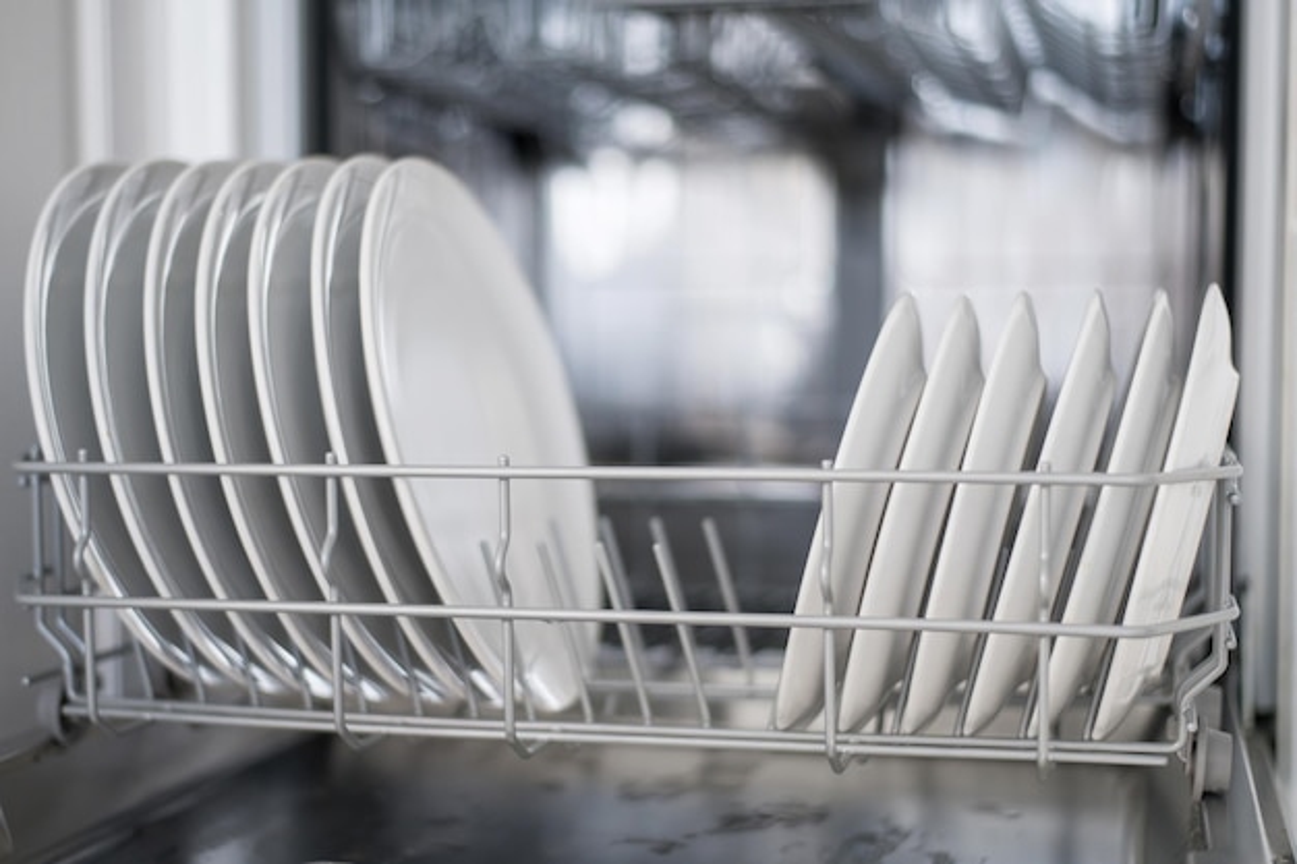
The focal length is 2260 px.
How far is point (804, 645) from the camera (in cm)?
78.6
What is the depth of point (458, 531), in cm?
91.7
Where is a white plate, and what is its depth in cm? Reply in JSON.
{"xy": [477, 417], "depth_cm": 97.3}
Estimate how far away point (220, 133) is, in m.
1.075
